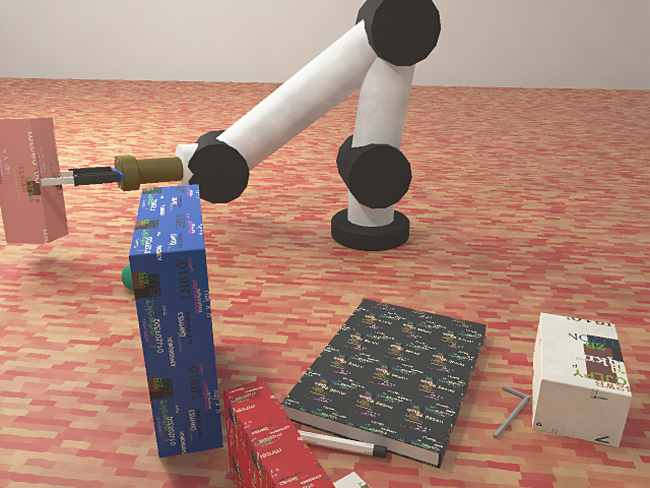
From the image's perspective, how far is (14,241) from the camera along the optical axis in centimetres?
87.5

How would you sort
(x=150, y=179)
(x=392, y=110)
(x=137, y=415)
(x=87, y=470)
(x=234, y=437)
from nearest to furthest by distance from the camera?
1. (x=234, y=437)
2. (x=87, y=470)
3. (x=137, y=415)
4. (x=392, y=110)
5. (x=150, y=179)

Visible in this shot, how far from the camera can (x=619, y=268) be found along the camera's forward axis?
0.89 meters

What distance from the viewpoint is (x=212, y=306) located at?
0.78 m

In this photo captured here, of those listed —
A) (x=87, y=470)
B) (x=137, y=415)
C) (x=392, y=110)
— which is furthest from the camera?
(x=392, y=110)

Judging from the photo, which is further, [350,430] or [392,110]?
[392,110]

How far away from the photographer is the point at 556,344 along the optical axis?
58.6 centimetres

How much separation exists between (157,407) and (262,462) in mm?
149

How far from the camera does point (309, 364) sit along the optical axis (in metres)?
0.66

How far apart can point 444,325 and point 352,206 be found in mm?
332

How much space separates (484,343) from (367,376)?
18.1cm

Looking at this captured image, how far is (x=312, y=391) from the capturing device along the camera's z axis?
1.903 ft

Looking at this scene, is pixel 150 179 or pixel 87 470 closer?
pixel 87 470

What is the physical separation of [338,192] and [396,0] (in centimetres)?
50.7

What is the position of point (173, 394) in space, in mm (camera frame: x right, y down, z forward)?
(-135, 134, 496)

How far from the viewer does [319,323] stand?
29.06 inches

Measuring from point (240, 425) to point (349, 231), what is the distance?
55.6 cm

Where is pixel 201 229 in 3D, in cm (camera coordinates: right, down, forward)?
(-10.8, -1.3, 48.8)

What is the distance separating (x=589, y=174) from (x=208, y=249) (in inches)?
38.55

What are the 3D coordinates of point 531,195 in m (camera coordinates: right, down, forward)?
(0.458, -0.107, 1.234)

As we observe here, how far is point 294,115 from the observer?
921mm

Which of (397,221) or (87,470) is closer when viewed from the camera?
(87,470)

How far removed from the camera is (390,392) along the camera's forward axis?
0.58m
